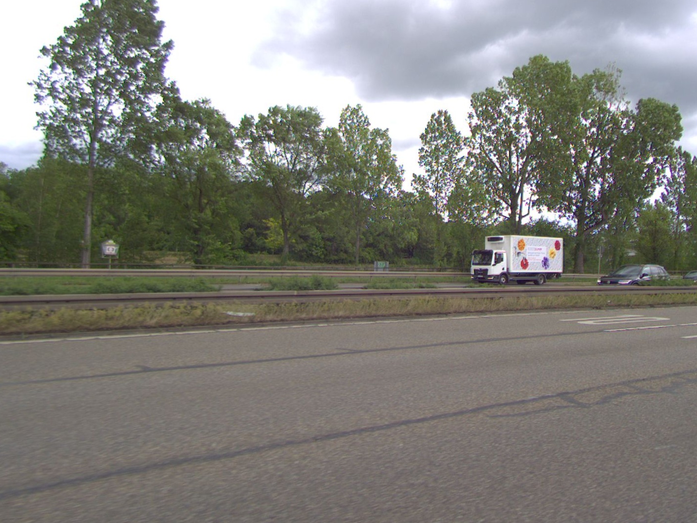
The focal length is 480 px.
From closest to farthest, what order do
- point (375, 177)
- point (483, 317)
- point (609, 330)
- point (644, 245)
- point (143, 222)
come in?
point (609, 330), point (483, 317), point (143, 222), point (375, 177), point (644, 245)

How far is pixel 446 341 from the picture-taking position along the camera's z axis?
8678mm

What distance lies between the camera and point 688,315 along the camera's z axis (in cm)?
1369

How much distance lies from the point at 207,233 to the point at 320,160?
392 inches

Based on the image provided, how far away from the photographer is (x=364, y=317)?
11.9m

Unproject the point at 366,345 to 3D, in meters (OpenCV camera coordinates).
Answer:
(0.30, 1.34, 8.06)

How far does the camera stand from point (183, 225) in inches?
1334

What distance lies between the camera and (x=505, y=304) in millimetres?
14806

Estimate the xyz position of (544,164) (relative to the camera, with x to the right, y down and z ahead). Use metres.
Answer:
(19.99, -9.55, 48.33)

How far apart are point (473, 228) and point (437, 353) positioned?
1663 inches

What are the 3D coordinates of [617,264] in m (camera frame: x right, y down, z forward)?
(36.79, 0.36, 64.12)

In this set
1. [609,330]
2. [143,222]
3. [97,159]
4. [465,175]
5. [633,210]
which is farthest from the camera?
[633,210]

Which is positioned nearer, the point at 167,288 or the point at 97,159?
the point at 167,288

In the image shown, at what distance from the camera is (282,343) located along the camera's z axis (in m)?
8.14

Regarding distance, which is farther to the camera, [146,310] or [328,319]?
[328,319]

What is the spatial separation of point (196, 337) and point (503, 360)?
525cm

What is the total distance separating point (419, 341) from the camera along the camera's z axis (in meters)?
8.70

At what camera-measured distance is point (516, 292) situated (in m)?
15.6

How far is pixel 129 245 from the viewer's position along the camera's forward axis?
125 feet

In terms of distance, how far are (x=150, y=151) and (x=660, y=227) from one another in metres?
64.5

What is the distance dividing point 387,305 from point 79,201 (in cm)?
3181

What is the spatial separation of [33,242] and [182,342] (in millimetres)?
31650

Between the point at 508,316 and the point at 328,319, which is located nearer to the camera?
the point at 328,319
